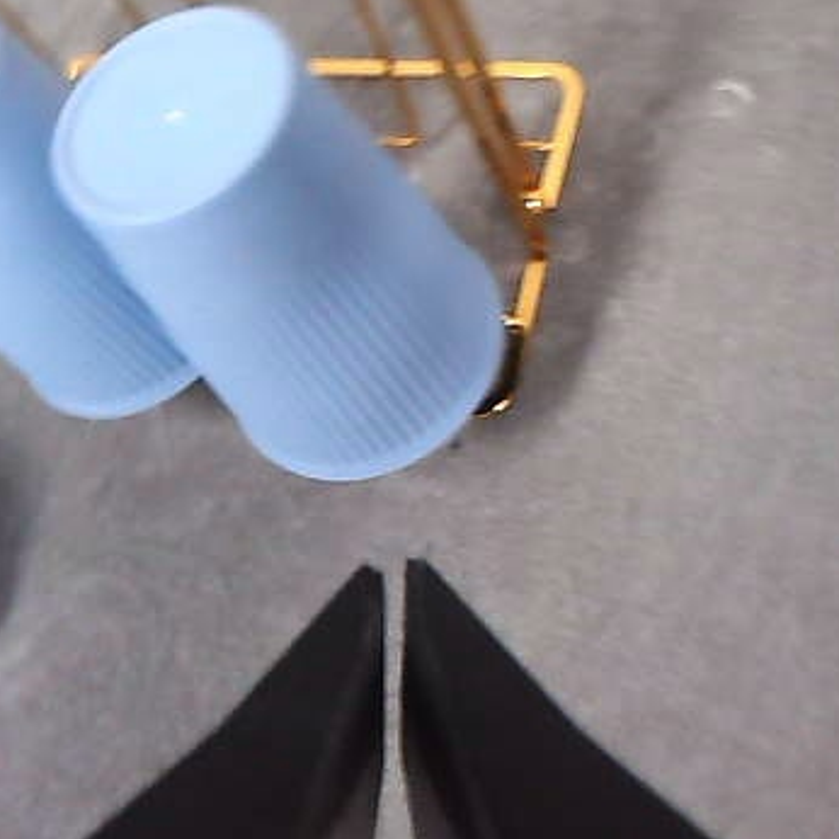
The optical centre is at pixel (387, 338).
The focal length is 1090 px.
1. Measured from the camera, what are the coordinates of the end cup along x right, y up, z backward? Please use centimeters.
(-2.3, 1.9, -22.3)
